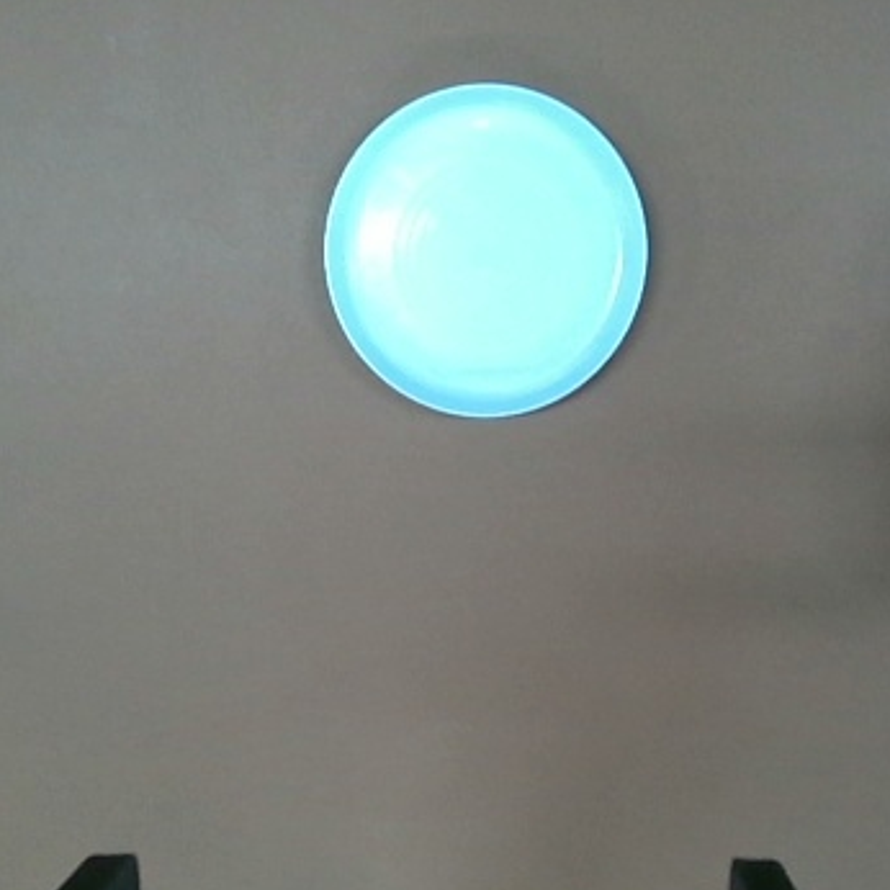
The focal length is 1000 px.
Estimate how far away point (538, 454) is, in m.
0.614
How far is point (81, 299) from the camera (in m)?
0.604
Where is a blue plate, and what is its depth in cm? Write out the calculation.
Position in the image: (484, 243)
Opposite edges: (371, 135), (600, 364)
Size in the image = √((600 - 371)² + (364 - 135)²) = 324 px
Actual size ≈ 18.4 cm
Depth = focal length · actual size / size in the image = 1000 · 18.4 / 324 = 56.8 cm
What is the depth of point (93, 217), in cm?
59.3
